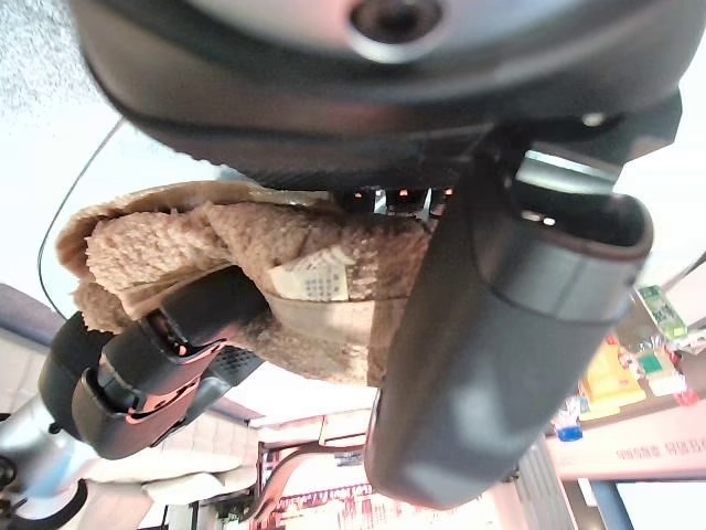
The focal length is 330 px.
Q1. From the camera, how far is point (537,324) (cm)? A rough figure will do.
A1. Close to 6 centimetres.

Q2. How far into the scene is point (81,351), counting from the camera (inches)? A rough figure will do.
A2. Approximately 8 inches.

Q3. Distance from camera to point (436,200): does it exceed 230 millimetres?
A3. no

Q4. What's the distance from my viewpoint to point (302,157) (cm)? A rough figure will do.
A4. Looks like 6 centimetres.

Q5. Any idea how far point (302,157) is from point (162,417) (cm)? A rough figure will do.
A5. Just about 21 centimetres.

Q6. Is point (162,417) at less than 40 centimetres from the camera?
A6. yes

